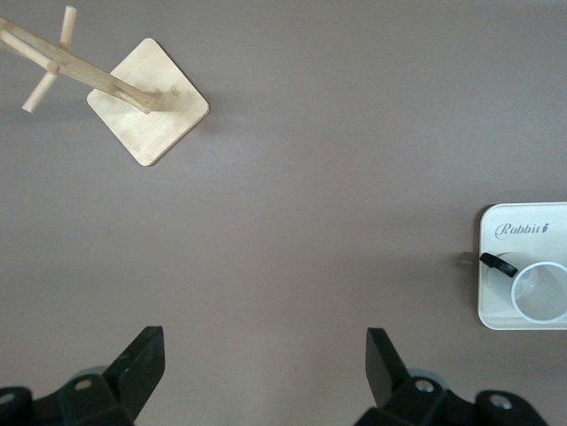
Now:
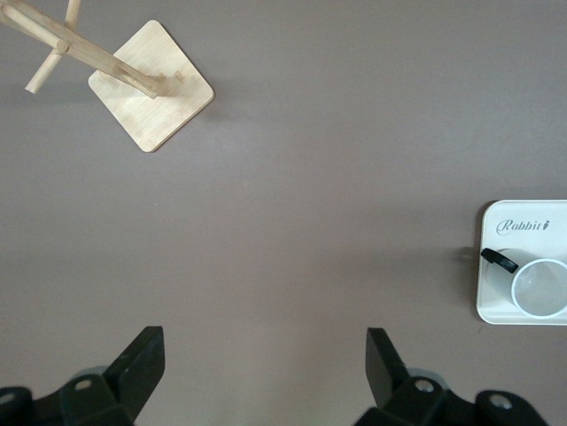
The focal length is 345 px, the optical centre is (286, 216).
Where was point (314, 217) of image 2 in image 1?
[311, 226]
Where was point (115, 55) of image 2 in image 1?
[112, 73]
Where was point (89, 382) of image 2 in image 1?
on the gripper
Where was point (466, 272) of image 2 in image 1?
[466, 278]
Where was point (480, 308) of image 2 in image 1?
[482, 313]
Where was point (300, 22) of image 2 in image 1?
[292, 35]
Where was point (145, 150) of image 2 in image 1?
[143, 164]
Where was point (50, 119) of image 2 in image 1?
[50, 136]
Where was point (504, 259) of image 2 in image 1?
[503, 263]
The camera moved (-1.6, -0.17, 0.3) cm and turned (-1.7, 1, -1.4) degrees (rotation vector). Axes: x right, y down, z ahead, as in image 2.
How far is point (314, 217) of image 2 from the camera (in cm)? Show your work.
Same point in image 1: (311, 226)
Lens distortion: small
With the camera's turn undone = (311, 226) rotated by (1.7, -1, 1.4) degrees = (305, 216)
Parallax in x = 305 - 314 = -9 px, too small to triangulate
Estimated depth ≈ 60.5 cm
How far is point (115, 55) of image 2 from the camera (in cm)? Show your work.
Same point in image 1: (112, 73)
Lens distortion: small
With the camera's turn undone = (112, 73) rotated by (1.7, -1, 1.4) degrees = (106, 55)
Parallax in x = 106 - 115 = -9 px, too small to triangulate
Estimated depth ≈ 57.5 cm
